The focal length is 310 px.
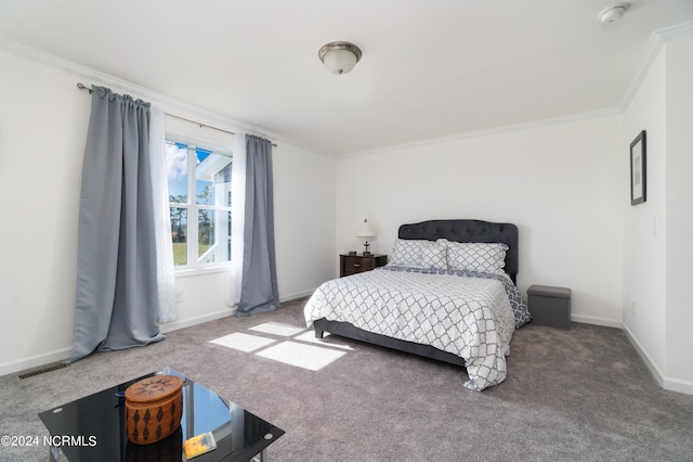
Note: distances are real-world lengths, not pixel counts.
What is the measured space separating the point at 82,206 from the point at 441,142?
431 cm

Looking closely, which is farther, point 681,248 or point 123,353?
point 123,353

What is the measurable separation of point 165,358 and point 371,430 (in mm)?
1952

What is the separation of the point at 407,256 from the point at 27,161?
3.96 metres

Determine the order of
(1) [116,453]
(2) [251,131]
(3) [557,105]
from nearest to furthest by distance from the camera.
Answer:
(1) [116,453] → (3) [557,105] → (2) [251,131]

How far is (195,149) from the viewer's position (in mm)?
3773

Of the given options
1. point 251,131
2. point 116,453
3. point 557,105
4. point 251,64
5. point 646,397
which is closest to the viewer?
point 116,453

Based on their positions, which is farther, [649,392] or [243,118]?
[243,118]

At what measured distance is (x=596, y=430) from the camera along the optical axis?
5.65 feet

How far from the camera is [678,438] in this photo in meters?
1.64

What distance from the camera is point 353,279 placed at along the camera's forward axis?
336 centimetres

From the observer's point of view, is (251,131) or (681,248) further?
(251,131)

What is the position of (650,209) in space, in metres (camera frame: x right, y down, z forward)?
(2.43, -0.17, 2.50)

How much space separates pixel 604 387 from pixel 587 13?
8.18ft

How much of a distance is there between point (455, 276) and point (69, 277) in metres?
3.75

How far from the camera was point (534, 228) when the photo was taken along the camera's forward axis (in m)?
3.96

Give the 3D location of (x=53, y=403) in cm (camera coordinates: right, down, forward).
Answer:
(-186, 110, 198)

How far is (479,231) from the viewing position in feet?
13.9

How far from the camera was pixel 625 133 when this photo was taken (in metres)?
3.36

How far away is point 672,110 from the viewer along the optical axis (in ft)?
6.99

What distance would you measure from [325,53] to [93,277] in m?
2.71

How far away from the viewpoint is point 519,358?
8.74 ft

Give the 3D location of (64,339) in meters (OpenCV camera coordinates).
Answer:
(-2.40, 0.93, 2.66)
